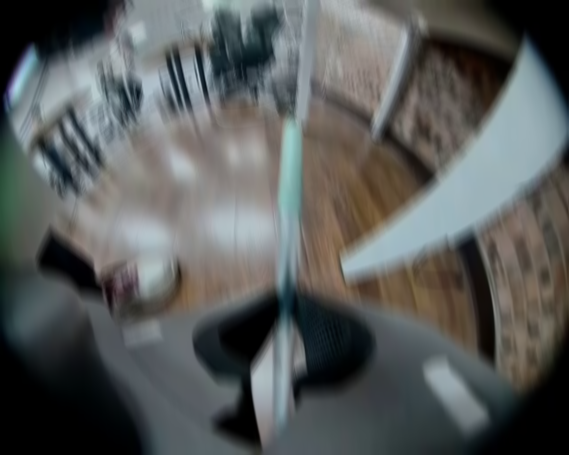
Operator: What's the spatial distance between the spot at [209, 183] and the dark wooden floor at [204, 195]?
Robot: 2.1 in
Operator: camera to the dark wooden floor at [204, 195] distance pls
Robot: 14.9 in
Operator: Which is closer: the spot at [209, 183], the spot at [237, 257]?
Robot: The spot at [237, 257]
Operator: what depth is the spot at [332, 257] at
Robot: 11.9 in
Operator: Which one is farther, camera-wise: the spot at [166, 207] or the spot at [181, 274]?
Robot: The spot at [166, 207]
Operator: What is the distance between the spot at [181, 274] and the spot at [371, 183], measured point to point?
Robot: 25.6 in
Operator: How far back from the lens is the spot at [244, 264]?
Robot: 11.3 in
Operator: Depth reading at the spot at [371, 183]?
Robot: 17.3 in
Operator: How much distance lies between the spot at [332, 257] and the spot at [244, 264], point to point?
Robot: 8.0 in
